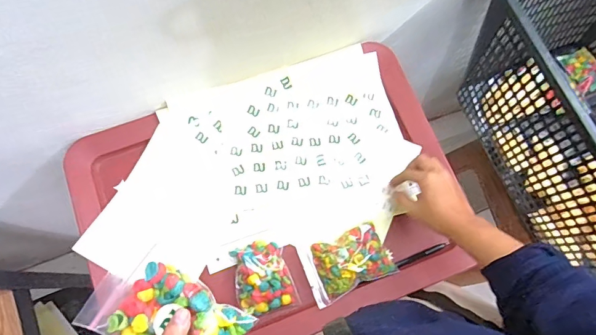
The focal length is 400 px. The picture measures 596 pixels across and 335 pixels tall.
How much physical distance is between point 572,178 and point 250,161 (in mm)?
447

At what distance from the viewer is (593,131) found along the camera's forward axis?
472 mm

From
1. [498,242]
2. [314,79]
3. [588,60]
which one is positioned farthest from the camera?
[588,60]

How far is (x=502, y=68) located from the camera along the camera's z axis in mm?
618

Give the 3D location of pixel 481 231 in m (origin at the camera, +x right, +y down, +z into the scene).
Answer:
(0.211, 0.074, 0.461)

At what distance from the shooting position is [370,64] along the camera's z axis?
2.072 ft

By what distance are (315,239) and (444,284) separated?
182mm

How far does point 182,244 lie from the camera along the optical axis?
55.9cm

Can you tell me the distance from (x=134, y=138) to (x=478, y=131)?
0.635 metres

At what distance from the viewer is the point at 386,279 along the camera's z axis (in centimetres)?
54.3

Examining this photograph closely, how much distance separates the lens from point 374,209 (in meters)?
0.577

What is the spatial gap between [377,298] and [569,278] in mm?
221

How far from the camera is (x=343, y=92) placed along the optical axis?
61.8 cm

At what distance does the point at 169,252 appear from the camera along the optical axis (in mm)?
552

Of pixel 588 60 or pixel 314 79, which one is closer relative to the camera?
pixel 314 79

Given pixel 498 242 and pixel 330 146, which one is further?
pixel 330 146

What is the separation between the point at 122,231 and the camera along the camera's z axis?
1.808 feet

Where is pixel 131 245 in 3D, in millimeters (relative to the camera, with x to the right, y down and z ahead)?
(-226, 106, 546)

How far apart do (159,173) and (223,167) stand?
95mm

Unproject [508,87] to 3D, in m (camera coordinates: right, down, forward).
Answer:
(0.321, -0.122, 0.615)

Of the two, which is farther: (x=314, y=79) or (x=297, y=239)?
(x=314, y=79)

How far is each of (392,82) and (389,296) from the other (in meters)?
0.317

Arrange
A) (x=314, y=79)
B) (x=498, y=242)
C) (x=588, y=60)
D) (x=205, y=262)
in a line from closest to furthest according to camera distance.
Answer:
1. (x=498, y=242)
2. (x=205, y=262)
3. (x=314, y=79)
4. (x=588, y=60)
